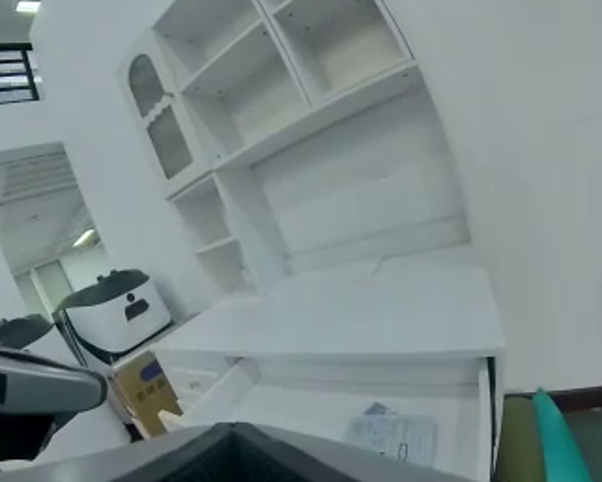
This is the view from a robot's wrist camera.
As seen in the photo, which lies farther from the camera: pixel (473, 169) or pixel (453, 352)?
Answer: Pixel (473, 169).
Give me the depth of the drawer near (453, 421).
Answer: ~41.8 cm.
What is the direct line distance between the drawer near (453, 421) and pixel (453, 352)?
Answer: ~13.0 cm.
